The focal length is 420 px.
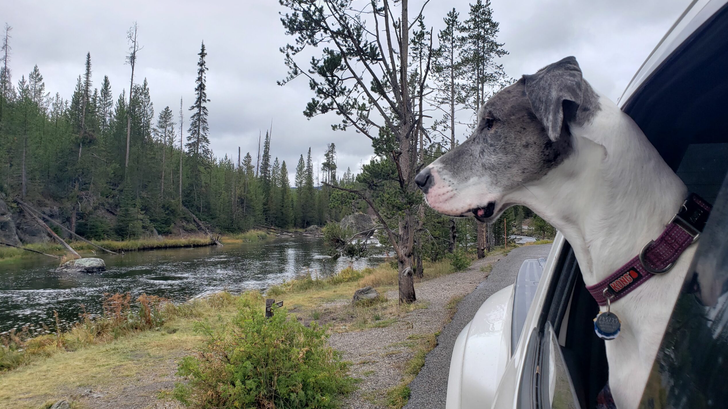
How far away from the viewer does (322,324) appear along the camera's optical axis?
1009 cm

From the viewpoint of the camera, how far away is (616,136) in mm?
1266

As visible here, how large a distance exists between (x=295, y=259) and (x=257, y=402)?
1069 inches

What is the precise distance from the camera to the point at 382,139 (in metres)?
10.5

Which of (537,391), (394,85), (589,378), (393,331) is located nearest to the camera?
(537,391)

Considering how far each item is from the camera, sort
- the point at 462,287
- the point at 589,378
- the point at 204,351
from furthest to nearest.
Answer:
the point at 462,287, the point at 204,351, the point at 589,378

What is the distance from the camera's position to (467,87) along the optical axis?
72.9 feet

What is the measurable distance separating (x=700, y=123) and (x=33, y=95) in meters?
79.3

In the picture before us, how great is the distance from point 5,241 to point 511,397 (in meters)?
44.0

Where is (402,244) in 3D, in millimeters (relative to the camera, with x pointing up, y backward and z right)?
(-964, -10110, 934)

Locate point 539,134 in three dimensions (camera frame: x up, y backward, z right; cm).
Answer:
(26, -154, 65)

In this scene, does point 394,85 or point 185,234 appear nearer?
point 394,85

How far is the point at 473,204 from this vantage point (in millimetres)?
1778

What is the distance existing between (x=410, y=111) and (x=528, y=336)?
27.7 ft

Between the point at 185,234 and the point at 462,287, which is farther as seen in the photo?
the point at 185,234

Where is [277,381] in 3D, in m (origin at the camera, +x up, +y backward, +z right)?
(-2.01, -4.75, -0.97)

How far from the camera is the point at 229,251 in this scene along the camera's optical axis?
131 feet

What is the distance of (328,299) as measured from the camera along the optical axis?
48.2 ft

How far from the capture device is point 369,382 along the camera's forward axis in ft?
18.4

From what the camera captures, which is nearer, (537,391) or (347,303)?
(537,391)

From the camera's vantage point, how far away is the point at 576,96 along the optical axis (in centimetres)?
132

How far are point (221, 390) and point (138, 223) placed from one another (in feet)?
148

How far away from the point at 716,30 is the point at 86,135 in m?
56.0
